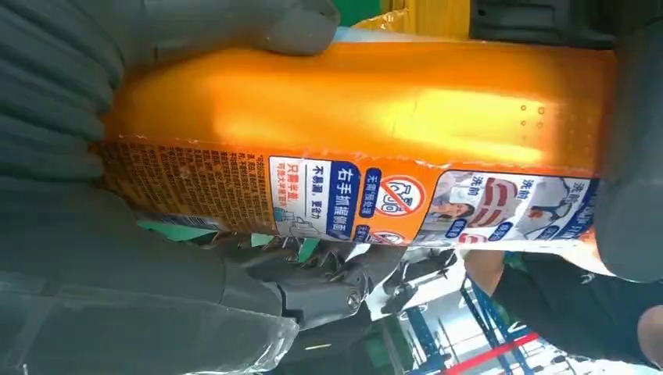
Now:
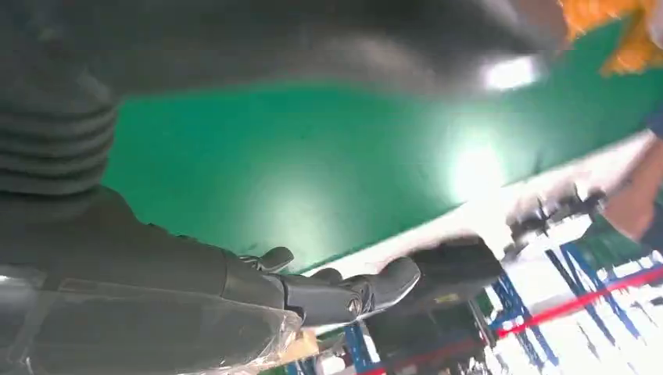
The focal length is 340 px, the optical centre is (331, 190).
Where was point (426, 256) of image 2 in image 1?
hidden
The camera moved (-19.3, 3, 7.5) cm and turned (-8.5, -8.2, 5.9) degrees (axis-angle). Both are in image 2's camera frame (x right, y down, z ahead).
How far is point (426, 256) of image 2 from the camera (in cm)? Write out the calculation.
Same point in image 1: hidden, so can't triangulate
Depth by eye ≈ 79.5 cm
